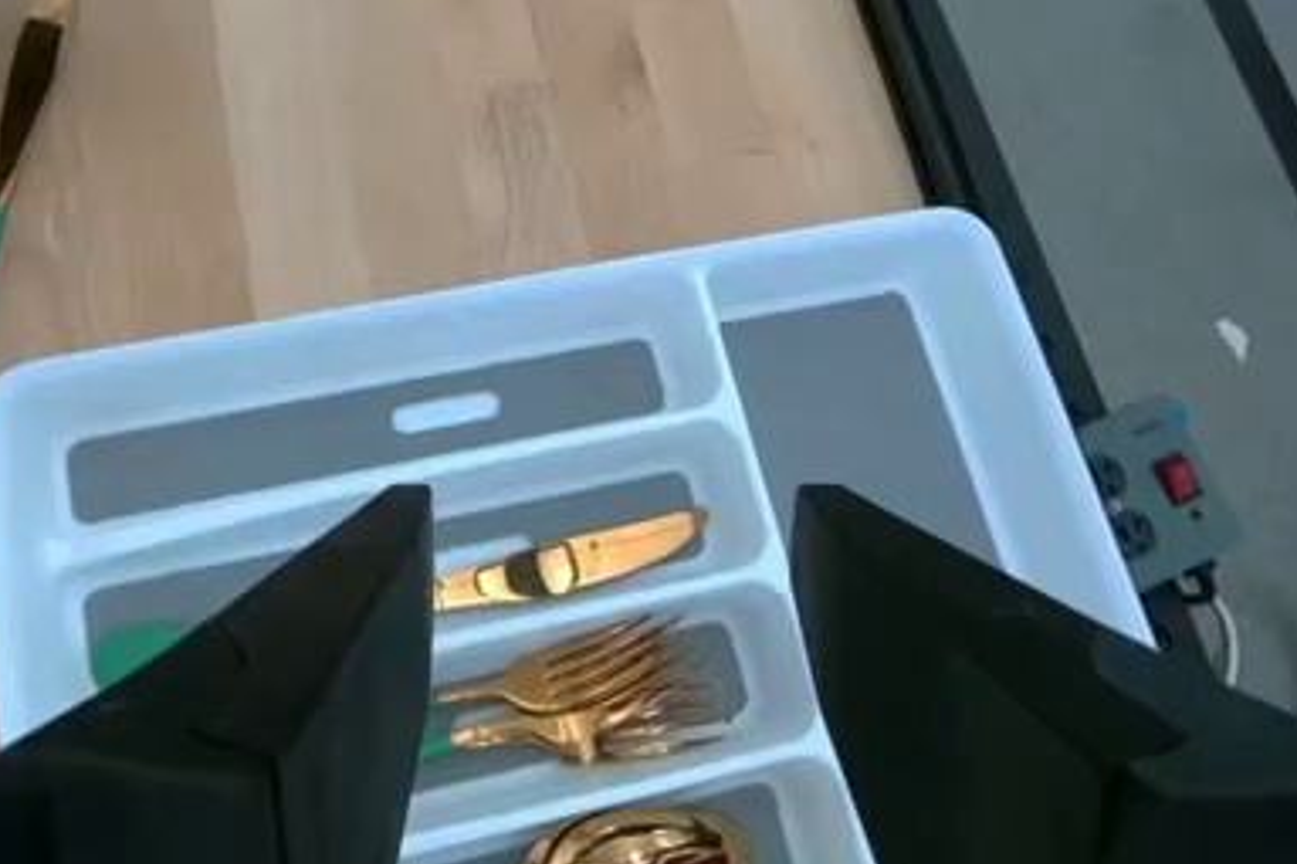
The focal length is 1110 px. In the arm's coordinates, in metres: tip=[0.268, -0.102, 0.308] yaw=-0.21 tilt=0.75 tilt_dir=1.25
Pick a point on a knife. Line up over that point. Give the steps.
Knife: pixel (573, 550)
Going straight down, the gripper lands at: (452, 714)
Error right in the picture: about 0.044 m
Error up in the picture: about 0.058 m
Picture right, in the arm's axes = (cos(yaw), sin(yaw)) = (cos(-0.21), sin(-0.21)) = (0.978, -0.208)
Picture up, in the arm's axes = (-sin(yaw), cos(yaw)) = (0.208, 0.978)
Move = error right * picture right + error up * picture up = 0.044 * (0.978, -0.208) + 0.058 * (0.208, 0.978) = (0.055, 0.048) m
Goal = tip + move = (0.268, -0.102) + (0.055, 0.048) = (0.323, -0.054) m
Length of the move = sqrt(0.055^2 + 0.048^2) = 0.073 m
Lined up already (within 0.02 m)? 0.073 >= 0.02, so no
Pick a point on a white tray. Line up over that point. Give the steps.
White tray: pixel (844, 306)
Going straight down, the gripper lands at: (452, 714)
Error right in the picture: about 0.162 m
Error up in the picture: about 0.164 m
Picture right, in the arm's axes = (cos(yaw), sin(yaw)) = (cos(-0.21), sin(-0.21)) = (0.978, -0.208)
Picture up, in the arm's axes = (-sin(yaw), cos(yaw)) = (0.208, 0.978)
Move = error right * picture right + error up * picture up = 0.162 * (0.978, -0.208) + 0.164 * (0.208, 0.978) = (0.193, 0.127) m
Goal = tip + move = (0.268, -0.102) + (0.193, 0.127) = (0.461, 0.025) m
Length of the move = sqrt(0.193^2 + 0.127^2) = 0.231 m
Lined up already (within 0.02 m)? 0.231 >= 0.02, so no
